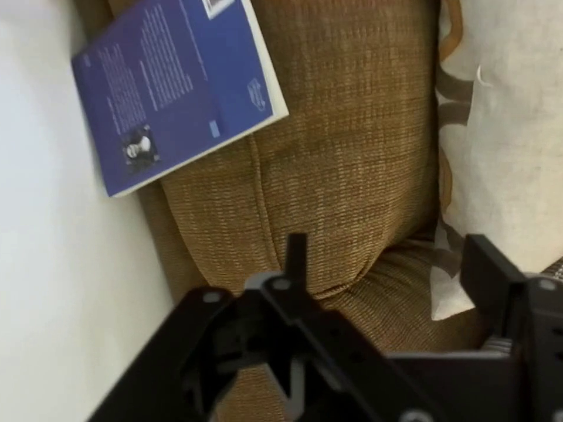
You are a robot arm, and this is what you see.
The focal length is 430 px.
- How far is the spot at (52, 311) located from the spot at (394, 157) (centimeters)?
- Approx. 34.3 centimeters
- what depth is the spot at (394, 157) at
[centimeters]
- Approx. 41.4 centimeters
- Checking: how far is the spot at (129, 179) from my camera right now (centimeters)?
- Approx. 41.2 centimeters
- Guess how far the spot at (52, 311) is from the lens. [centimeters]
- Approx. 39.1 centimeters
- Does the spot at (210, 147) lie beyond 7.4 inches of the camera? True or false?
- True
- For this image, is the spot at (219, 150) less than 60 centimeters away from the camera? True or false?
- True
